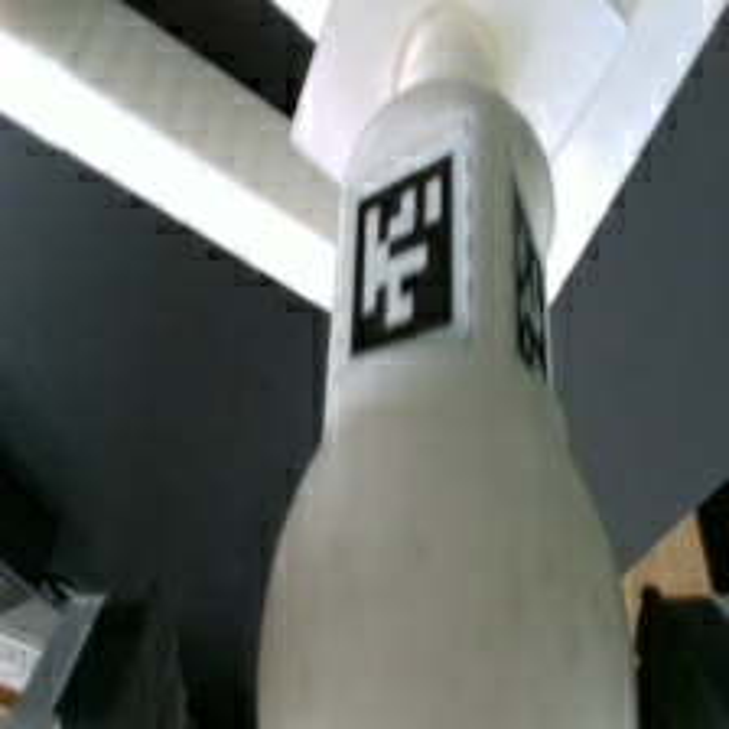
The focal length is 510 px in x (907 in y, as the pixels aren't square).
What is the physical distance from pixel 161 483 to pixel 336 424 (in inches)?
10.99

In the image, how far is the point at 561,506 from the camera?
0.242 feet

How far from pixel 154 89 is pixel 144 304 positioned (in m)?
0.096

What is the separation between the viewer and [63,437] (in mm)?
317

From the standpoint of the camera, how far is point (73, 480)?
33.7 cm

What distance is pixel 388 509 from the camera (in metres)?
0.070

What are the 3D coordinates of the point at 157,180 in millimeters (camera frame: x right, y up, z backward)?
(-74, 35, -181)

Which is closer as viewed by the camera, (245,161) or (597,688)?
(597,688)

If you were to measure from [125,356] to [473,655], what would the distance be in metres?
0.259

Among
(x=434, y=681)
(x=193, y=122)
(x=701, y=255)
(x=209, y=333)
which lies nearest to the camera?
(x=434, y=681)

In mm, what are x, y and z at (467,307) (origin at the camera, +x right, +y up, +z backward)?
(16, 5, -84)

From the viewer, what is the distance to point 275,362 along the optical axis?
267mm

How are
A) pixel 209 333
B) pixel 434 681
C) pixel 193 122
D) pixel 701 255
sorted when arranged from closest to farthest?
pixel 434 681
pixel 193 122
pixel 701 255
pixel 209 333

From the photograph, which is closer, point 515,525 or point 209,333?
point 515,525

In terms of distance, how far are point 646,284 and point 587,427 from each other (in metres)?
0.059

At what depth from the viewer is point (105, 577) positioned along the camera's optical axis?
0.396 meters

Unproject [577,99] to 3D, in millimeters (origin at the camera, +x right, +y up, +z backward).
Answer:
(57, 40, -141)

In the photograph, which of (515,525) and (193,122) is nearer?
(515,525)

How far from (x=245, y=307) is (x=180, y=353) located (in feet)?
0.148

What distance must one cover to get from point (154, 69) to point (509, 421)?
15.4 cm

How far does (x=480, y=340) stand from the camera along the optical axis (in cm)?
8.2

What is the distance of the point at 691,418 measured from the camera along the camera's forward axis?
0.258 m

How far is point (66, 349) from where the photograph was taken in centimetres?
27.9
